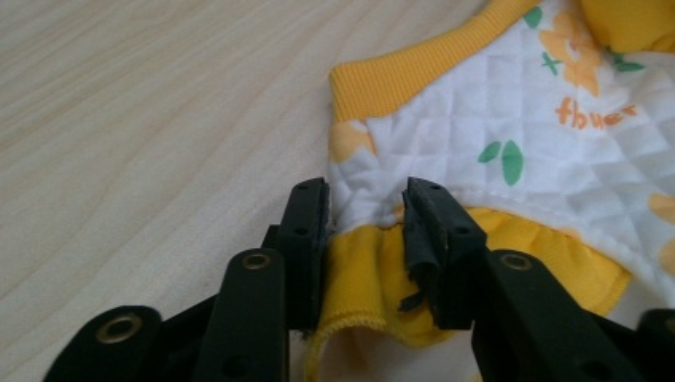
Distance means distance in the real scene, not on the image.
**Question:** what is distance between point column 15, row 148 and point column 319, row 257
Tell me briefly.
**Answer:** About 12.3 cm.

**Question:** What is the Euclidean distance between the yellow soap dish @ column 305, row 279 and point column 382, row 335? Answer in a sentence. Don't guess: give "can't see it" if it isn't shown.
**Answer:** can't see it

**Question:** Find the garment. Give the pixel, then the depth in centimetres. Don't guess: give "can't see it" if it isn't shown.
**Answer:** column 508, row 136, 10.6 cm

